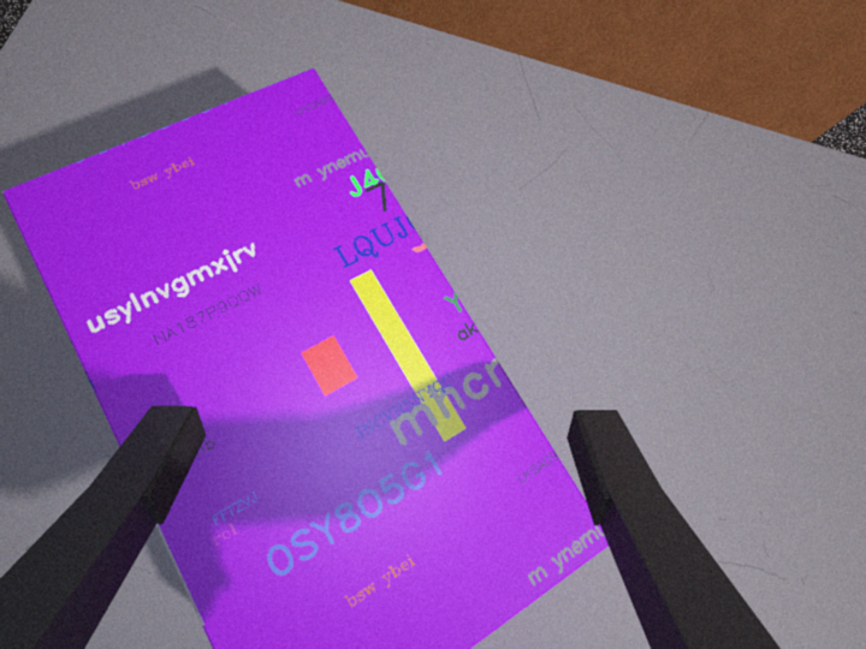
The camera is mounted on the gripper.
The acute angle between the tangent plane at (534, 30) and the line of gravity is 0 deg.
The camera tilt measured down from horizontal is 74 deg.
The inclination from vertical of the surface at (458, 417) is 90 deg.
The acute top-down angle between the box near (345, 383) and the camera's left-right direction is 59 deg.
